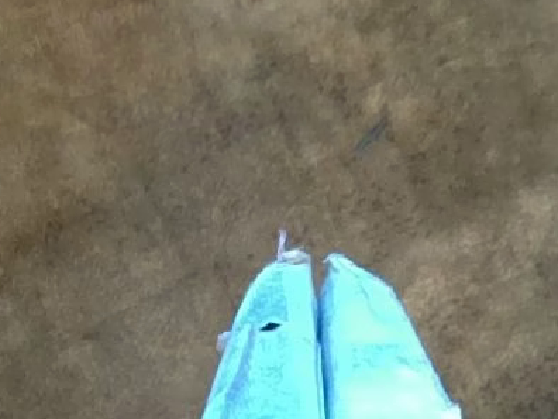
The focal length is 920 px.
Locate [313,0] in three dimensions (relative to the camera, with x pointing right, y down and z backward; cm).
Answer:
(1.8, -11.7, -54.5)

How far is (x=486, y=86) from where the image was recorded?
0.55 metres

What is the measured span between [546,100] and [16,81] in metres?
0.31

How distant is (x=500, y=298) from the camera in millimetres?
550

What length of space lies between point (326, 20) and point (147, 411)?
0.824 feet

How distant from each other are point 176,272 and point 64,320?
73mm

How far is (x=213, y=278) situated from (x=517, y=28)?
228 millimetres

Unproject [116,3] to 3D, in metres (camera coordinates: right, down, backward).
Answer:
(-0.095, -0.116, -0.538)

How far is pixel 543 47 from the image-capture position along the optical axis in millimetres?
554

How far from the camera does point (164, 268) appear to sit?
537 millimetres

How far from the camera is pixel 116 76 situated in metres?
0.54

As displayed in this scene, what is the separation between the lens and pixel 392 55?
0.55 m

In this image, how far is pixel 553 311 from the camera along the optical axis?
1.811 ft

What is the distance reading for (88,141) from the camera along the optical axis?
53.6 cm

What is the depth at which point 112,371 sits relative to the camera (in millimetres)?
534

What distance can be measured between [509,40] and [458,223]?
10.9 centimetres

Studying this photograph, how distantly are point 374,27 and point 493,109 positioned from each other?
0.08 metres

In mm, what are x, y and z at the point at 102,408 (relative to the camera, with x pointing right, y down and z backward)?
(-107, 120, -533)
